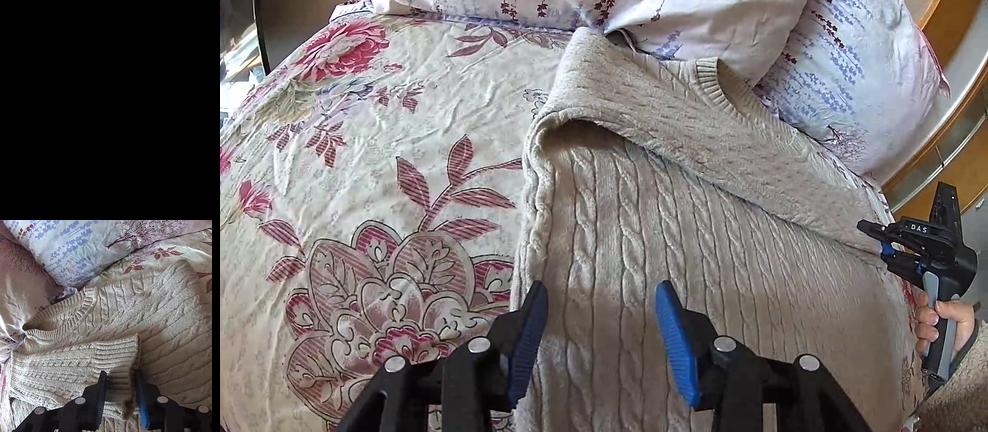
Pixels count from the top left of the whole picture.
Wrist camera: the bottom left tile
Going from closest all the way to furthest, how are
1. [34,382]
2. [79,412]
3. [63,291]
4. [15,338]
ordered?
[79,412], [34,382], [63,291], [15,338]

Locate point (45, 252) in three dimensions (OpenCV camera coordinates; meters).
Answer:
(-0.108, -0.130, 0.197)

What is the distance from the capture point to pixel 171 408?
58 mm

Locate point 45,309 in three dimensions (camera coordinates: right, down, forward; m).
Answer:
(-0.130, -0.037, 0.273)

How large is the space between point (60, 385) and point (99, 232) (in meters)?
0.216

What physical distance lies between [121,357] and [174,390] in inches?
2.15

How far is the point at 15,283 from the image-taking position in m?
0.223

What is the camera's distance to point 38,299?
0.849 ft

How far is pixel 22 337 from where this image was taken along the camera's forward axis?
14.16 inches

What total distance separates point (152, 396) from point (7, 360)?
1.975 feet

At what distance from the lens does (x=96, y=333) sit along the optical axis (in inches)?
6.84

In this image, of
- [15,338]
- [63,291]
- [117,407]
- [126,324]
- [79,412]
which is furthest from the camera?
[15,338]

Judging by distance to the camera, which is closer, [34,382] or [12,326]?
[34,382]

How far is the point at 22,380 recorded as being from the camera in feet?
0.774

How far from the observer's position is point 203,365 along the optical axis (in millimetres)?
75

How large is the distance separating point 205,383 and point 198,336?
0.036 metres

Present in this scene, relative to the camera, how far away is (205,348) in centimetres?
7.9

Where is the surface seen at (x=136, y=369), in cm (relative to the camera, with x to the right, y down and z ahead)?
(2.6, 3.7, 11.0)

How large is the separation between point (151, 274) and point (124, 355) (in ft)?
0.353

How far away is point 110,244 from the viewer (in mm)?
186

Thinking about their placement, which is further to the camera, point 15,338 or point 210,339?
point 15,338

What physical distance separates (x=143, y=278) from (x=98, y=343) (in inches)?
3.90

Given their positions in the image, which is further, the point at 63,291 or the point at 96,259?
the point at 63,291
